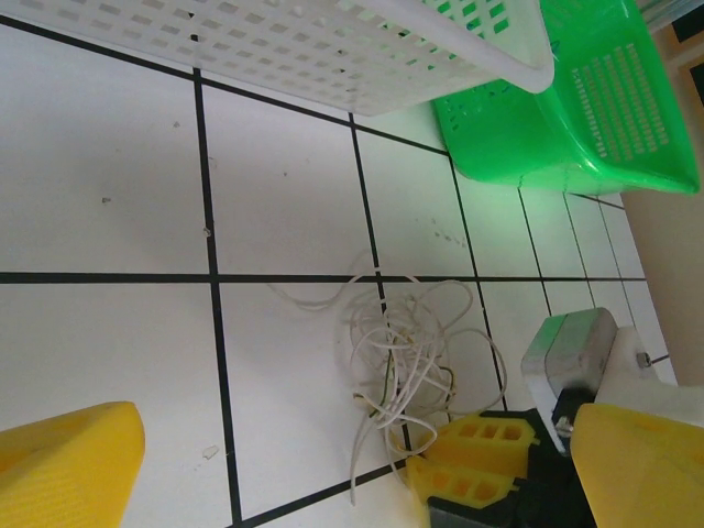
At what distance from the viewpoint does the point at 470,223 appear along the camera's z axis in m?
0.33

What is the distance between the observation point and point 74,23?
166 millimetres

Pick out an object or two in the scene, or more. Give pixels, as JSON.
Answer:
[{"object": "cables", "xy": [405, 350]}]

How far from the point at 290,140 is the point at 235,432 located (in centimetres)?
15.1

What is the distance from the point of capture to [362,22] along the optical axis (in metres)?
0.16

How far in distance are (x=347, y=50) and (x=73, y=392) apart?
0.550 feet

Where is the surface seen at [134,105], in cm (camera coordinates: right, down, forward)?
(-9.3, -7.0, 18.6)

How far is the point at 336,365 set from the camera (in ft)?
0.72

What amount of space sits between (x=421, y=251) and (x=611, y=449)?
8.20 inches

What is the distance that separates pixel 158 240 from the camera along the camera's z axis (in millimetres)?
178

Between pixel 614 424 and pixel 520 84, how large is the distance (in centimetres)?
16.7

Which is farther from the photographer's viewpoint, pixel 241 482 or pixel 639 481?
pixel 241 482

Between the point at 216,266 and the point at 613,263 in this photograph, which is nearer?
the point at 216,266

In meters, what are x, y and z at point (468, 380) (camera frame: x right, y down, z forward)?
(0.076, 0.073, 0.281)

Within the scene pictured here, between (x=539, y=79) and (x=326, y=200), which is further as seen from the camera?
(x=326, y=200)

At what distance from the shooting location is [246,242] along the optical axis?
0.20 meters

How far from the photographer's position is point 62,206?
0.521 feet

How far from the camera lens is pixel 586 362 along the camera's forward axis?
0.446 feet
